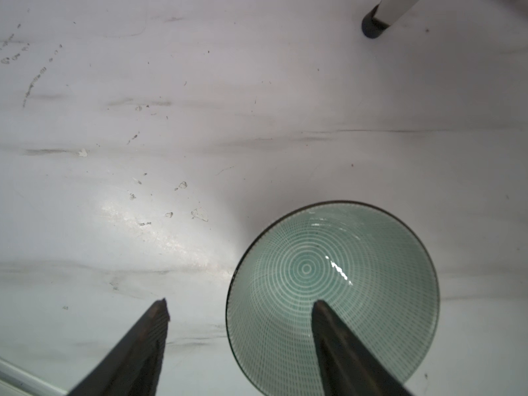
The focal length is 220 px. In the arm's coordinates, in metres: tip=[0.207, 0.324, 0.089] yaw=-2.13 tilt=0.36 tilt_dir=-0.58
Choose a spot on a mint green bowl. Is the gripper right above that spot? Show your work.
Mint green bowl: pixel (339, 253)
Where the gripper would land: (234, 285)
Error right in the image: about 0.081 m
Error up in the image: about -0.005 m (measured in the arm's xy plane; from this camera angle, the point appears above the landing spot)
Image right, in the arm's axes = (cos(yaw), sin(yaw)) = (cos(-2.13), sin(-2.13)) = (-0.531, -0.848)
Image up, in the arm's axes = (-sin(yaw), cos(yaw)) = (0.848, -0.531)
Move = error right * image right + error up * image up = 0.081 * (-0.531, -0.848) + (-0.005) * (0.848, -0.531) = (-0.047, -0.066) m
New position = tip + move = (0.207, 0.324) + (-0.047, -0.066) = (0.160, 0.258) m
Distance to move = sqrt((-0.047)^2 + (-0.066)^2) = 0.081 m
Lined up (within 0.02 m)? 0.081 >= 0.02, so no
